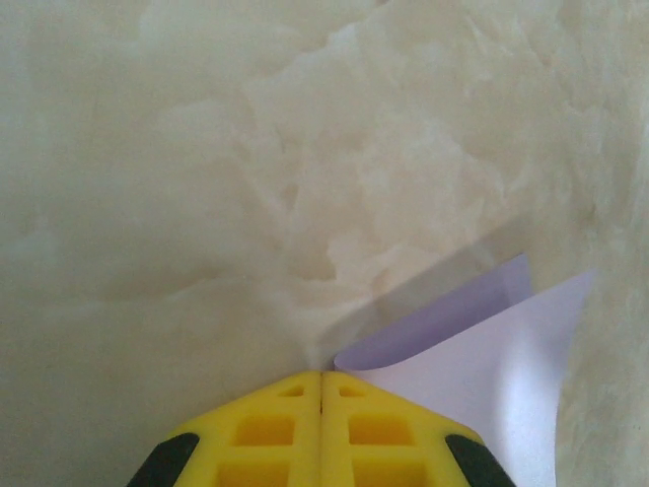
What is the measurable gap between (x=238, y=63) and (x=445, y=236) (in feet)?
0.254

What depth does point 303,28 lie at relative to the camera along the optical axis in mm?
93

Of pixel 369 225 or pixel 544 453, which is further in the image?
pixel 544 453

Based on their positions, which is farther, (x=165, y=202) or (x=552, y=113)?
(x=552, y=113)

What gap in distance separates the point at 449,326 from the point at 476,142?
0.061m

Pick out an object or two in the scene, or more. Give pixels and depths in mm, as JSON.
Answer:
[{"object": "sheet", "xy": [487, 375], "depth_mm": 132}]

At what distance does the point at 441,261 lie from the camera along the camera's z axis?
12.2 cm

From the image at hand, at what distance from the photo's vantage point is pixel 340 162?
100 millimetres

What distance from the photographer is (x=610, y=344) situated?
7.78 inches

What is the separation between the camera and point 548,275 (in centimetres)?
16.0

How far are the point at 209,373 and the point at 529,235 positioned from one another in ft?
0.422

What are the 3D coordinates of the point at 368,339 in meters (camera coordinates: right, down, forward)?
(0.013, 0.025, 0.106)

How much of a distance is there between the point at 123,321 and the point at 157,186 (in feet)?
0.085

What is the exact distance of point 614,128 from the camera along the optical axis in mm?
196

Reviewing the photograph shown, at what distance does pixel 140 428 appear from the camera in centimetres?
7.4

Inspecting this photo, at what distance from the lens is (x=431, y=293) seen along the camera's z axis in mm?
120

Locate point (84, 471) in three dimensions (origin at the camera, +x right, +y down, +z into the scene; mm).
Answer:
(-41, 39, 69)
